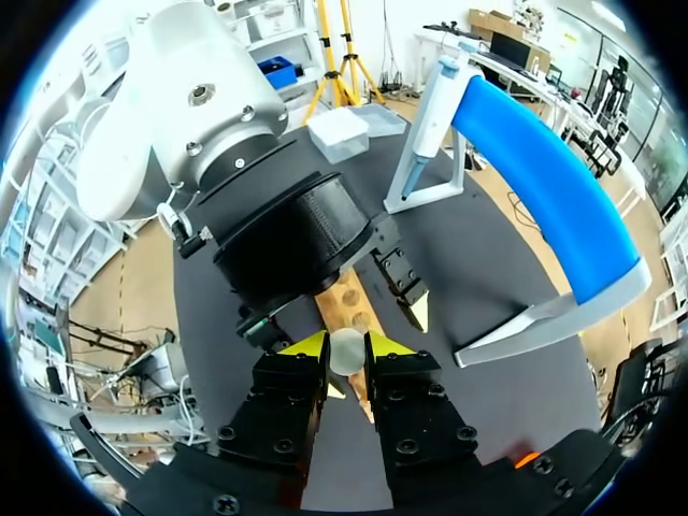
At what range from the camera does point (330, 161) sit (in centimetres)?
47.7

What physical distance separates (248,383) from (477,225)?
479mm

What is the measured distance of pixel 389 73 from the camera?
6.295 feet

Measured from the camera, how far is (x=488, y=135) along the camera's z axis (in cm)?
16.3

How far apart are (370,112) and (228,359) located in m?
0.660

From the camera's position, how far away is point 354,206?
0.080 metres

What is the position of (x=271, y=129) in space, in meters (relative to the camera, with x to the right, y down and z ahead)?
(-0.050, -0.079, 0.127)

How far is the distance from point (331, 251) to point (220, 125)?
0.092 meters

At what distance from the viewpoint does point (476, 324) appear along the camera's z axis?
11.54 inches

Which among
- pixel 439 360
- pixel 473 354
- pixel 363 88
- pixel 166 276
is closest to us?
pixel 473 354

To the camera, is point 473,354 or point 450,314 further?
point 450,314

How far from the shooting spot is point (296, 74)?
129.4cm

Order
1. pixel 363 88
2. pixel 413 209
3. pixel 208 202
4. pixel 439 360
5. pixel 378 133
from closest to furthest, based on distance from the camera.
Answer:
pixel 208 202 < pixel 439 360 < pixel 413 209 < pixel 378 133 < pixel 363 88

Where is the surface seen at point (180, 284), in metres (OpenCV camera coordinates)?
(-0.364, 0.073, 0.390)

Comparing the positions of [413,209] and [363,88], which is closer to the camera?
[413,209]

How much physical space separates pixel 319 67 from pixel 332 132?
1.588 metres

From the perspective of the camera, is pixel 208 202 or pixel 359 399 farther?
pixel 359 399

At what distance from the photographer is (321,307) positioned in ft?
0.905

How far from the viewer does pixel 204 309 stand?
0.359 meters

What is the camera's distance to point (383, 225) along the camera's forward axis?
0.147 m

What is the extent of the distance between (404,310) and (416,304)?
0.049 feet

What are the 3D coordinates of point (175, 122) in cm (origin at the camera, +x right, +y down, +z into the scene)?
(-9.5, -7.1, 8.2)

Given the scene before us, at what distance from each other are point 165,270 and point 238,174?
188.6 cm
